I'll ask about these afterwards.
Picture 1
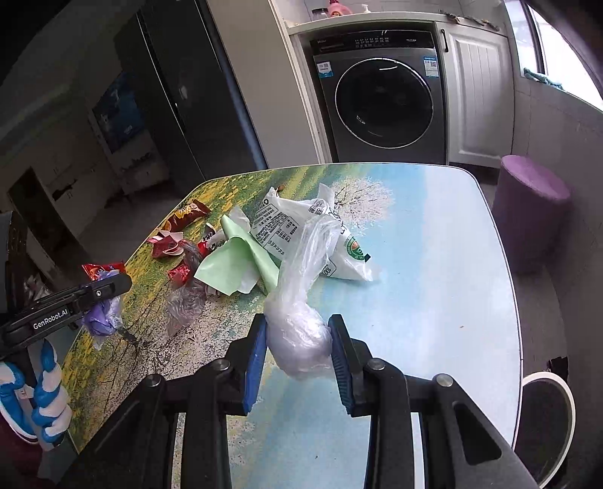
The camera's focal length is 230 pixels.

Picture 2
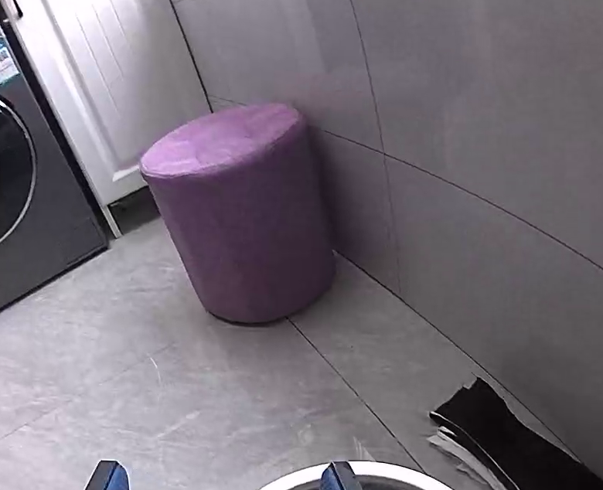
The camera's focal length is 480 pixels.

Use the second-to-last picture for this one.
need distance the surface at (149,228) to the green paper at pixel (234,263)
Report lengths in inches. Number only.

74.2

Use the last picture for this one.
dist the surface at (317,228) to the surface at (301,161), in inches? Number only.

5.6

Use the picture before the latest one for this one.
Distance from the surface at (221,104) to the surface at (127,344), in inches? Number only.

51.7

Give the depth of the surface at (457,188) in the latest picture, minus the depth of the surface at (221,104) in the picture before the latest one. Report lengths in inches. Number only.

-16.8

